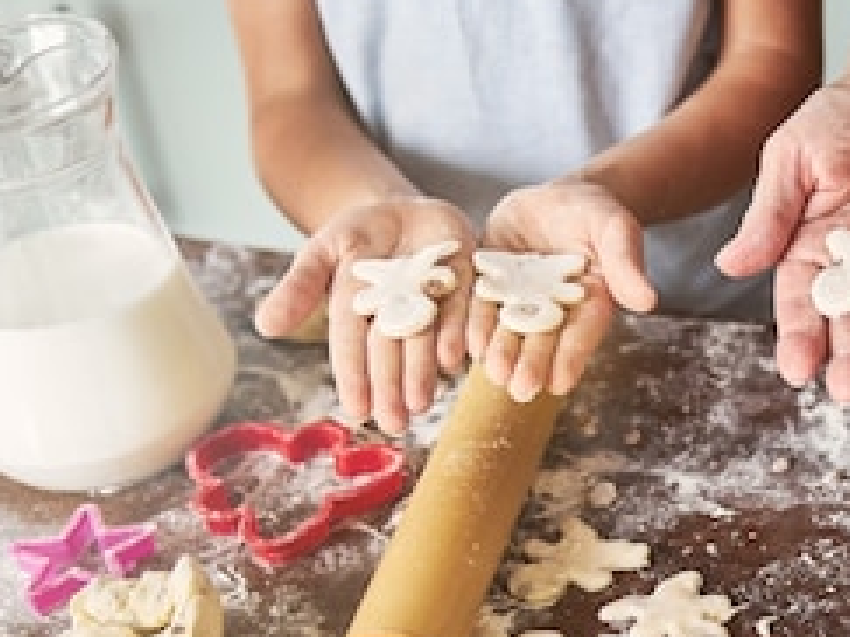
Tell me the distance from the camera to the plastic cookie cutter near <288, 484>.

1.25m

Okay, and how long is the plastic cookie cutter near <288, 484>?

0.09m

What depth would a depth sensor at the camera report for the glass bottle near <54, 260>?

1.22m

